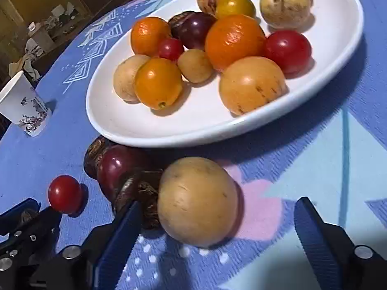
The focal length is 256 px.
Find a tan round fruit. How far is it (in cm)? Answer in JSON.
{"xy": [197, 201], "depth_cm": 10.8}
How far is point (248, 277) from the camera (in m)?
0.110
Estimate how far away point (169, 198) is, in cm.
11.1
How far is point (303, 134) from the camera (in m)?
0.147
